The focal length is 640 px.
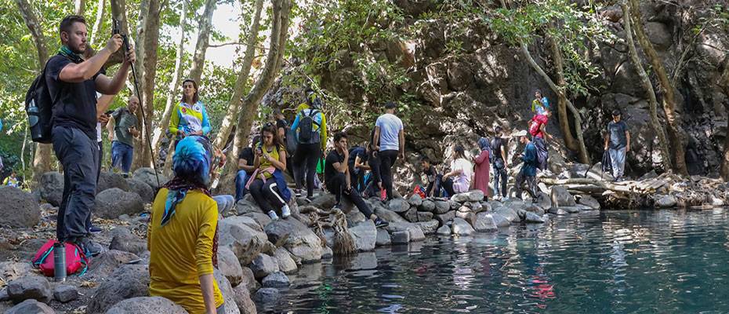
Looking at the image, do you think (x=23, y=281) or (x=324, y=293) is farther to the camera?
(x=324, y=293)

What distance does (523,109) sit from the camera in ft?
75.1

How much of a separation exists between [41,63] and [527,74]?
16.0 meters

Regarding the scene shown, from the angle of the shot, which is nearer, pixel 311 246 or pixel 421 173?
pixel 311 246

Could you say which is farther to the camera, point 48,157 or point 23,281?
point 48,157

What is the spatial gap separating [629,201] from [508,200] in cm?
356

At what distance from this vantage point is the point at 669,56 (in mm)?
22156

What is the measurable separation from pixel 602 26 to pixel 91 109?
17.2m

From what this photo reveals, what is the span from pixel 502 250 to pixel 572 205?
316 inches

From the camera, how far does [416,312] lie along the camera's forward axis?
5.71 metres

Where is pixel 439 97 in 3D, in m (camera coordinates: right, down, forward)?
(2.72, -2.15, 23.23)

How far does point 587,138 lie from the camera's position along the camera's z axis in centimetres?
2270

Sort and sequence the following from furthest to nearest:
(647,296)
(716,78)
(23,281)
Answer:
(716,78) → (647,296) → (23,281)

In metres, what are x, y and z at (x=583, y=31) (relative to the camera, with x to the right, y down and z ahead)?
(6.75, -3.85, 19.70)

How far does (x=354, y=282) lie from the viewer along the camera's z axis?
730cm

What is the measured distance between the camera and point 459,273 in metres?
7.62

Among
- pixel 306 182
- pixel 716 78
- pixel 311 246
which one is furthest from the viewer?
pixel 716 78

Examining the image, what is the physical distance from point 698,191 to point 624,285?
12.1 m

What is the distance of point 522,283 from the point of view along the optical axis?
6.78 m

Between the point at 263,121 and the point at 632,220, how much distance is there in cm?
964

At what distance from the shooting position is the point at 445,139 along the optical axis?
22484 mm

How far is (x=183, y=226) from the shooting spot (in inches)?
145

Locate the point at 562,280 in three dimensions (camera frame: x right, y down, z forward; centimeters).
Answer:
(213, 133, 690)
